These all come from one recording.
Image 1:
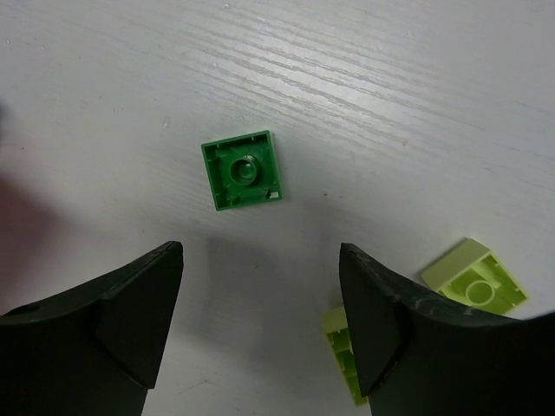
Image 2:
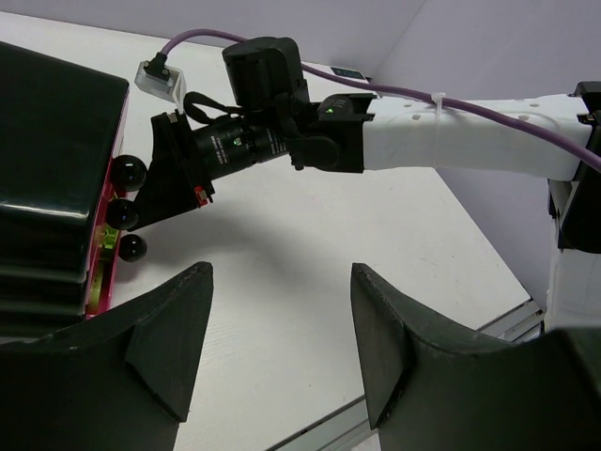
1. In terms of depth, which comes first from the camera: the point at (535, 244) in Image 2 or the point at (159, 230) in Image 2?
The point at (159, 230) in Image 2
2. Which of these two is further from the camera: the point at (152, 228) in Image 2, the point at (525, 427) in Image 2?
The point at (152, 228) in Image 2
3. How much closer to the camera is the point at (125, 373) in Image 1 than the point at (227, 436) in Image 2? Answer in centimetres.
26.7 centimetres
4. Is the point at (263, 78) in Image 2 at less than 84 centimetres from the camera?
Yes
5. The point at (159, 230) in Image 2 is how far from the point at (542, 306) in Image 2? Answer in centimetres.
77.3 centimetres
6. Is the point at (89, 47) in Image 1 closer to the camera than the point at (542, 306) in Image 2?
Yes
